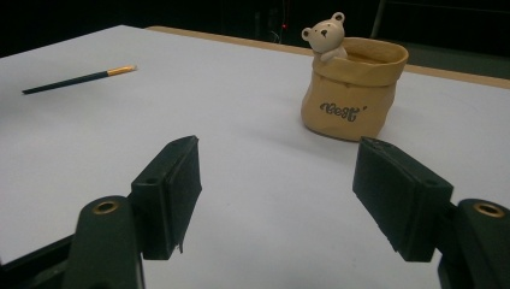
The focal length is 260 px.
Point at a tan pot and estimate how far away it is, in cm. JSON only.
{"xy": [348, 100], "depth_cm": 22.1}
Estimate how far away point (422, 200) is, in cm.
6.7
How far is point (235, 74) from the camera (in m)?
0.388
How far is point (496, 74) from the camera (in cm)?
133.2
